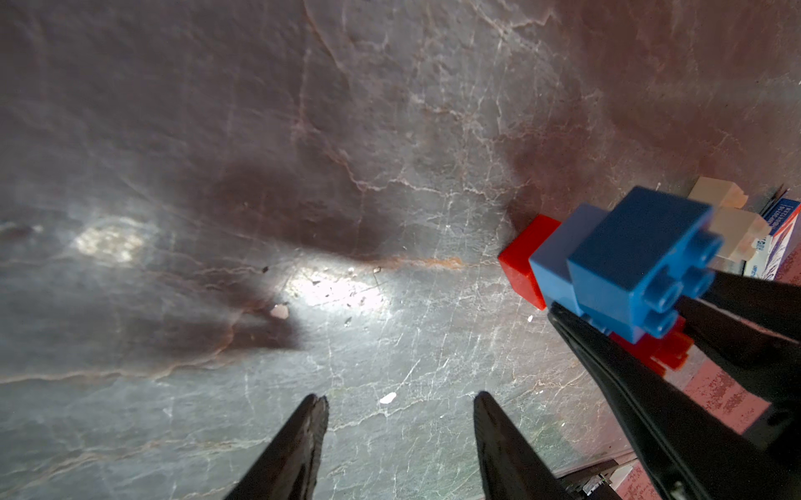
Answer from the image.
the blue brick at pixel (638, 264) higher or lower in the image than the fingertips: higher
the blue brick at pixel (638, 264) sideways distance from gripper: right: 2.6 inches
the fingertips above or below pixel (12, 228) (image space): below
